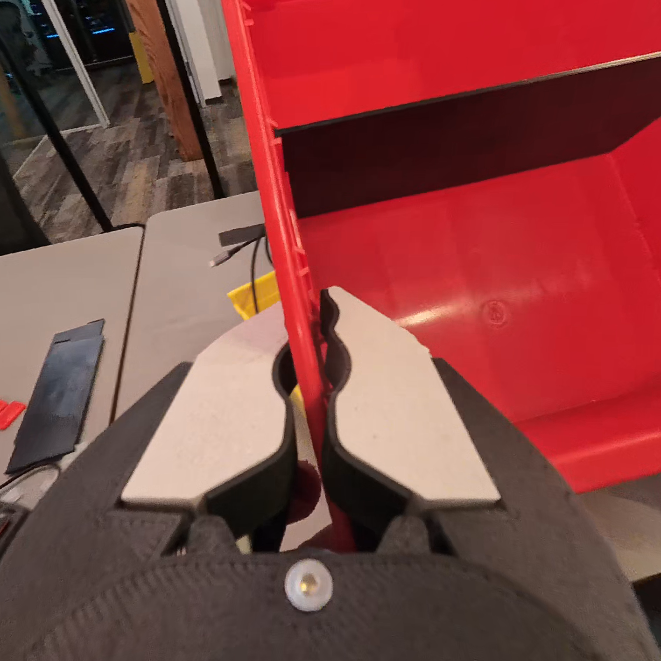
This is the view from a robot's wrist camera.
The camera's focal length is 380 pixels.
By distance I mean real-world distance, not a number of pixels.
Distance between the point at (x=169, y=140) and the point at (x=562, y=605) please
363.1cm

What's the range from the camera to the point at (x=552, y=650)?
4.6cm

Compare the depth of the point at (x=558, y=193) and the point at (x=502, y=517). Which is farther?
the point at (x=558, y=193)

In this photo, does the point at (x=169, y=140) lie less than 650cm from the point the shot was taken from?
yes

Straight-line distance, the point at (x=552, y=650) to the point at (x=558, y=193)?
22.2cm

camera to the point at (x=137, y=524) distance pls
5.9cm

